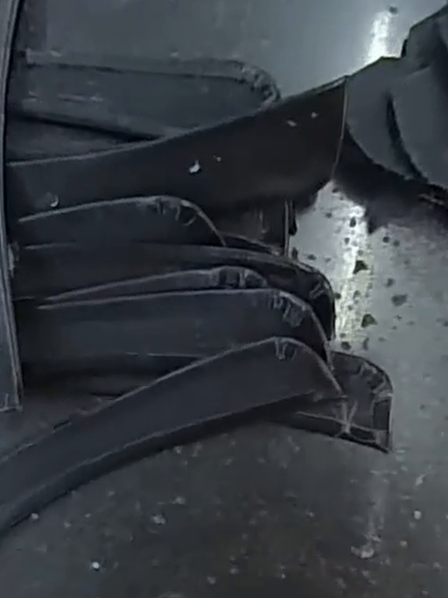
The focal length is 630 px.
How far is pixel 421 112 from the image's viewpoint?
7.28 inches

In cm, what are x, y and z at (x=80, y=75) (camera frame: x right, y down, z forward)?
(-4.3, -6.3, 20.3)

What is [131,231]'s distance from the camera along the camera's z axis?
0.19 m

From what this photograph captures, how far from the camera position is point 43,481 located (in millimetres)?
191

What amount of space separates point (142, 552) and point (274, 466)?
0.05 meters

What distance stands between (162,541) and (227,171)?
111 mm

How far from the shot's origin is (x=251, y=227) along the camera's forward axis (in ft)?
0.64

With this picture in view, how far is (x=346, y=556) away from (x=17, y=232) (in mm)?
139

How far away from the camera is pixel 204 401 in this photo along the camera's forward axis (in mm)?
189

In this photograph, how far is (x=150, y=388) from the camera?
19.0 cm

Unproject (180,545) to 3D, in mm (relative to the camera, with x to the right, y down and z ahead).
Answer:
(-13, 77, 188)

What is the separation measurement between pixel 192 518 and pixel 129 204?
3.76 inches

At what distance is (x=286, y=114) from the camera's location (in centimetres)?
18.1

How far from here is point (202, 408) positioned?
0.19 metres

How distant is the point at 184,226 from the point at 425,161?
6.5 cm

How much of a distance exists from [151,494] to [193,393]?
0.116 feet

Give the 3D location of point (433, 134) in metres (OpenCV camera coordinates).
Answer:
(0.054, -0.041, 0.184)

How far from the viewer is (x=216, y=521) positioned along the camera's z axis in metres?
0.19
